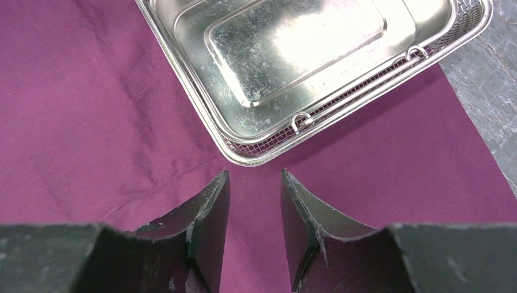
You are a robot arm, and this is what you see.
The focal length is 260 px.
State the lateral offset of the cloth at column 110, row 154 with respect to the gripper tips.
Approximately 14.1 centimeters to the left.
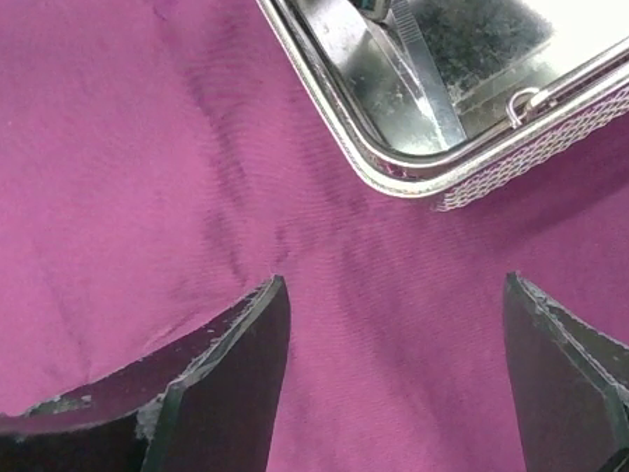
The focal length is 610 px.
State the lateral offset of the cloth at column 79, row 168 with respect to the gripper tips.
Approximately 16.5 centimeters to the left.
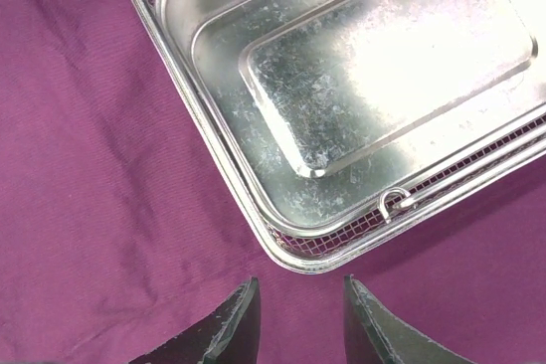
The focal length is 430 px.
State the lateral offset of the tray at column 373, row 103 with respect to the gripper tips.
Approximately 4.4 centimeters to the right.
